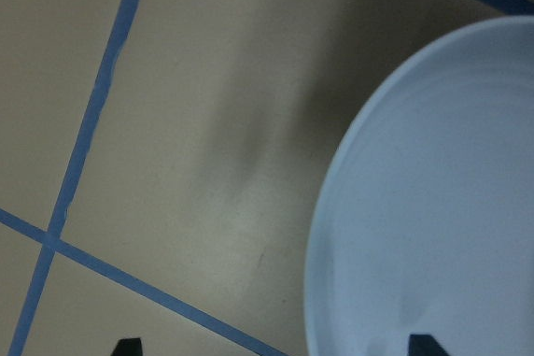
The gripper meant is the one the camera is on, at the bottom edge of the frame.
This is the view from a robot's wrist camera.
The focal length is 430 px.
offset from gripper axis to the plate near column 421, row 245: Right by 8.4 cm, then up by 2.0 cm
the plate distance along gripper axis: 7.4 cm
